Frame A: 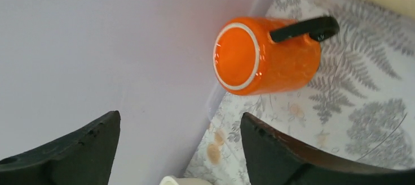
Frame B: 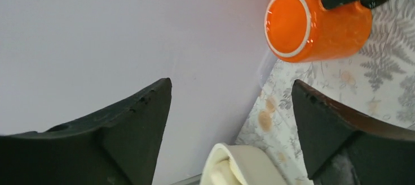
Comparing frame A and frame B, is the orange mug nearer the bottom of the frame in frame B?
no

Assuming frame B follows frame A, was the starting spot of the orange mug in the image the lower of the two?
yes

